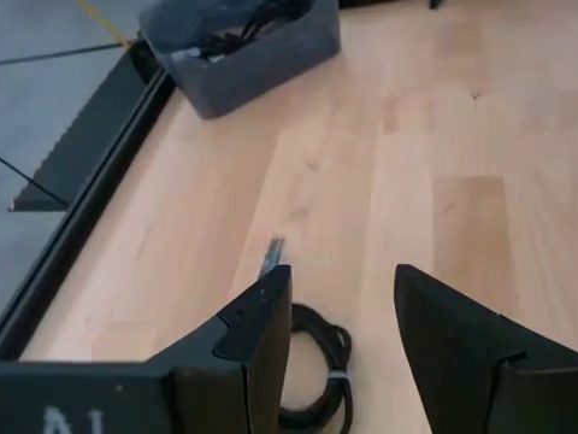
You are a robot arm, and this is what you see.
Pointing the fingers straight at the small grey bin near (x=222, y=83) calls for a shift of 10 cm to the left and 5 cm up.
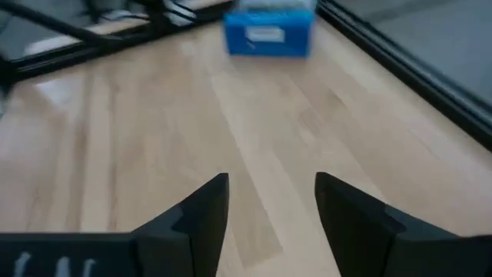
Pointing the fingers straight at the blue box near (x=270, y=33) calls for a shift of 4 cm to the right and 8 cm up.
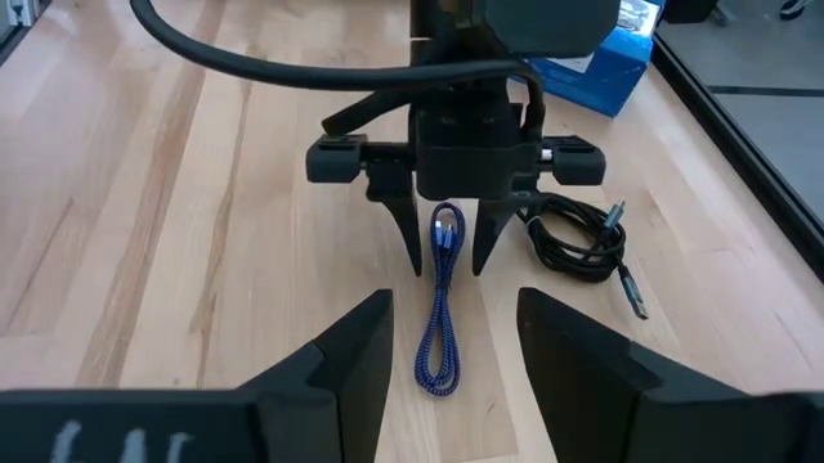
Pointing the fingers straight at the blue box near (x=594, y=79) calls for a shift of 18 cm to the right and 6 cm up.
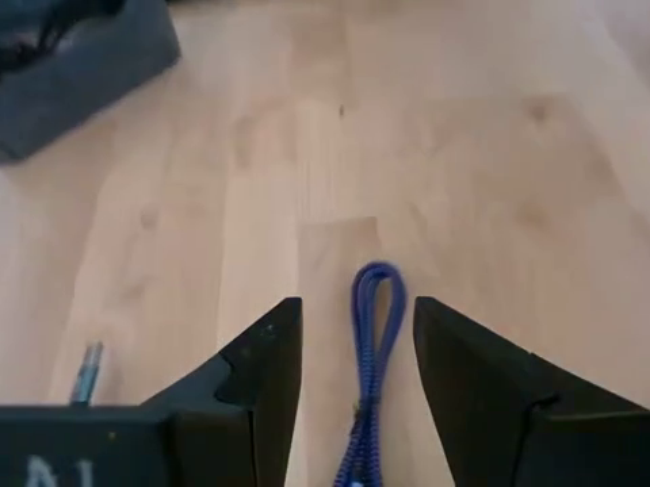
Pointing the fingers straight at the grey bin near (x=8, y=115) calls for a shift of 23 cm to the left and 4 cm up.
